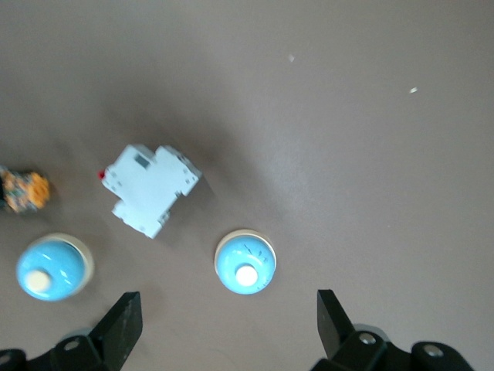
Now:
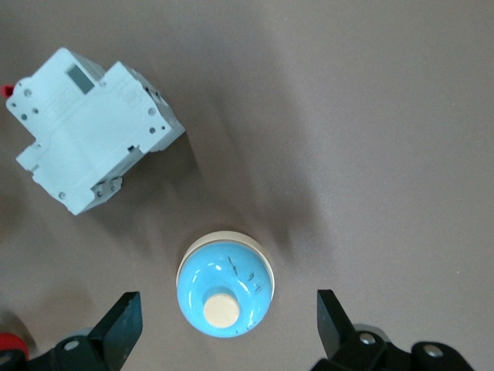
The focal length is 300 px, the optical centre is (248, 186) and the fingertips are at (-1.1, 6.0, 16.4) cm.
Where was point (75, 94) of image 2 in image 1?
[140, 170]
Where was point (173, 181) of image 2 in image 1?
[201, 204]
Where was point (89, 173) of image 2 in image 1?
[155, 212]
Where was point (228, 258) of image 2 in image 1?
[244, 245]
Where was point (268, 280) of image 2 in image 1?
[271, 253]
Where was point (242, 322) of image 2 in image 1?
[260, 281]
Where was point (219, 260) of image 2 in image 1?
[239, 247]
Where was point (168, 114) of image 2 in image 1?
[192, 167]
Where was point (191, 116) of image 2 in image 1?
[204, 164]
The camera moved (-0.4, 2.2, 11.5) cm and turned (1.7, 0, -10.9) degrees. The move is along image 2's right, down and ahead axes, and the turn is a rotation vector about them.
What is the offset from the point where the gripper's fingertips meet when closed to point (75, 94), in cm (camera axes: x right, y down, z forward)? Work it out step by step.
Match in image 1: (140, 170)
Lens distortion: small
Without the rotation = (140, 170) rotated by (-1.7, 0, 10.9) degrees = (144, 159)
Parallax in x = 144 - 75 = 69 px
Pixels from centre = 144 - 248 = -104 px
Depth = (focal length * move right - pixels from centre * move ahead) / parallax = (300 * (-0.4) - (-104) * 11.5) / 69 = (-120 - (-1196)) / 69 = 1076 / 69 = 15.6 cm
Right of the camera: about -9.1 cm
Down from the camera: about -4.9 cm
From the fingertips = (right, down, depth) - fingertips = (-9.1, -4.9, 15.6) - (-1.1, 6.0, 16.4) = (-8.0, -10.9, -0.8) cm
Between the fingers? no
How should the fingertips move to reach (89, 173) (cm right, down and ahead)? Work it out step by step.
Match in image 1: (155, 212)
Lens distortion: small
Without the rotation = (155, 212) rotated by (-1.7, 0, 10.9) degrees = (151, 203)
Parallax in x = 151 - 89 = 62 px
Pixels from centre = 151 - 248 = -97 px
Depth = (focal length * move right - pixels from centre * move ahead) / parallax = (300 * (-0.4) - (-97) * 11.5) / 62 = (-120 - (-1115.5)) / 62 = 995.5 / 62 = 16.1 cm
Right of the camera = (x - centre x) * depth / focal length = (89 - 248) * 16.1 / 300 = -8.5 cm
Down from the camera = (y - centre y) * depth / focal length = (173 - 186) * 16.1 / 300 = -0.7 cm
From the fingertips = (right, down, depth) - fingertips = (-8.5, -0.7, 16.1) - (-1.1, 6.0, 16.4) = (-7.4, -6.7, -0.3) cm
Between the fingers? no
